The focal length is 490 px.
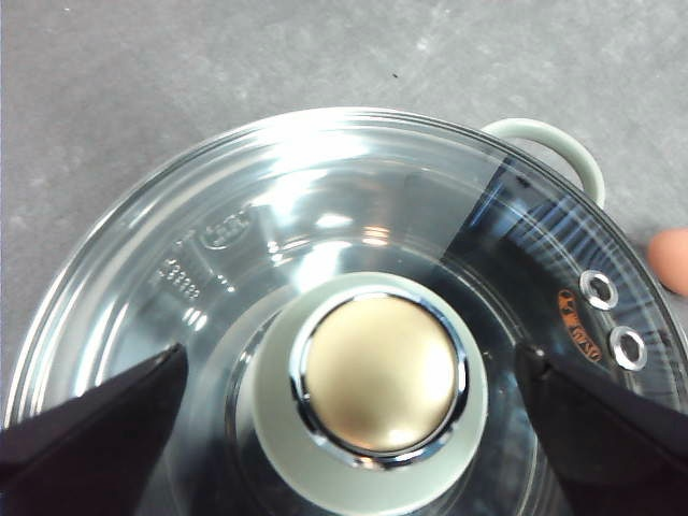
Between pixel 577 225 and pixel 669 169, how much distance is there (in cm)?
23.4

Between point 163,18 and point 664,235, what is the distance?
0.419m

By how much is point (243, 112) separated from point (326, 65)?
79 millimetres

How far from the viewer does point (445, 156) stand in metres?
0.221

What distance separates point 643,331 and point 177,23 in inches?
16.00

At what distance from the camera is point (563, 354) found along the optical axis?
21.5 cm

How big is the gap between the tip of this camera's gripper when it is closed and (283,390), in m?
0.023

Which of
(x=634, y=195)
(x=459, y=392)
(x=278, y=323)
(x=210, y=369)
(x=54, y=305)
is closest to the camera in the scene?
(x=459, y=392)

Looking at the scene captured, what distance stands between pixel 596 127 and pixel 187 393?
0.353 m

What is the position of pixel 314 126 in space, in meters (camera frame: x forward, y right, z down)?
(0.218, -0.017, -0.059)

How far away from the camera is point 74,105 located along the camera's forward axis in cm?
37.6

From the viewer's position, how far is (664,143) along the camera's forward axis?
0.383 m

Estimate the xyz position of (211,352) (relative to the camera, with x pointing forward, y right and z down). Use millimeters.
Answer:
(238, -68, 45)

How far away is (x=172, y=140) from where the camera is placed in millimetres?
365

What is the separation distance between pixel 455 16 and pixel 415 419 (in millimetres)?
398

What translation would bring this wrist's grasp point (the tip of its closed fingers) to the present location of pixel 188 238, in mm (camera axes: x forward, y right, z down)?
(79, -70, -36)

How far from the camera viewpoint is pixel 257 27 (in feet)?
1.344

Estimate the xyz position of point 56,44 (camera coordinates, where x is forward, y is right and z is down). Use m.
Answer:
(0.397, -0.240, -0.174)

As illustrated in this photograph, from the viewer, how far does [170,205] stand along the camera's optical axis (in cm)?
20.3

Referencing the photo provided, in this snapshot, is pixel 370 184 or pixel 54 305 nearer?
pixel 54 305

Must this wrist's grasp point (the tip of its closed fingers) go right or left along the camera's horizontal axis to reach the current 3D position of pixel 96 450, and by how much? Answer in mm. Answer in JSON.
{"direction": "left", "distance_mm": 47}

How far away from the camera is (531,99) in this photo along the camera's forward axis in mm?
393

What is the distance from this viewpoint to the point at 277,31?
408mm

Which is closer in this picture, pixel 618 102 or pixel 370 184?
pixel 370 184

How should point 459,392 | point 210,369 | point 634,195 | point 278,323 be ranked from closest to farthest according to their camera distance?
point 459,392, point 278,323, point 210,369, point 634,195

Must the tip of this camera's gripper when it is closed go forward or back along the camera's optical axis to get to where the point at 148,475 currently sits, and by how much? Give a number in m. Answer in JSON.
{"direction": "back", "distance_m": 0.022}

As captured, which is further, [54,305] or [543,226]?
[543,226]
